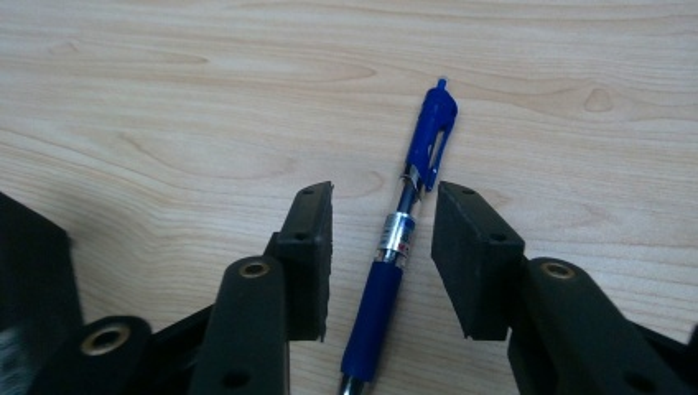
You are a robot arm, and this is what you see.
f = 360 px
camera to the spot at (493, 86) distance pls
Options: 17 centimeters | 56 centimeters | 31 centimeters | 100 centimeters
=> 17 centimeters
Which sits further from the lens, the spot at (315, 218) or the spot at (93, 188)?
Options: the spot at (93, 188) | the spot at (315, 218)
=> the spot at (93, 188)
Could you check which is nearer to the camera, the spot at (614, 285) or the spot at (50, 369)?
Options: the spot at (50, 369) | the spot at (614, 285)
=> the spot at (50, 369)
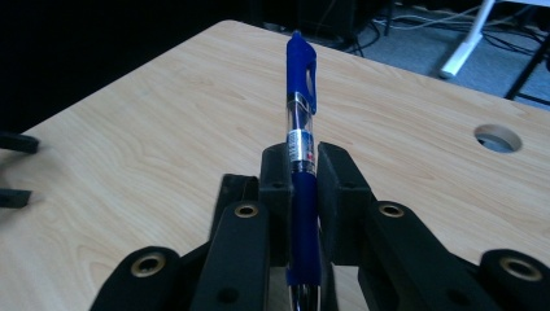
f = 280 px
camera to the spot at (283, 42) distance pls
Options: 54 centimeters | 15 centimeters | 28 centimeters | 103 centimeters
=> 54 centimeters
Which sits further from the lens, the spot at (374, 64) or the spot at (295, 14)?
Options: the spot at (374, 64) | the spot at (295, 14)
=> the spot at (295, 14)
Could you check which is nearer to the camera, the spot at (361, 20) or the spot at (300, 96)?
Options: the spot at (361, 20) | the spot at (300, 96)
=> the spot at (300, 96)
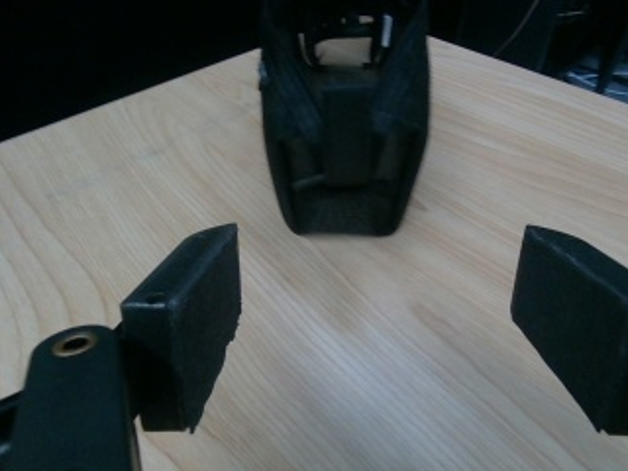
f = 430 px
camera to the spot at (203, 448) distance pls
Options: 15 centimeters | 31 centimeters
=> 15 centimeters
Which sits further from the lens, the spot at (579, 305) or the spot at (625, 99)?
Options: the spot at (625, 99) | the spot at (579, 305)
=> the spot at (625, 99)
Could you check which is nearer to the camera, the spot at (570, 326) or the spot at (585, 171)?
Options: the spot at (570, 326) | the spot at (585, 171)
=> the spot at (570, 326)
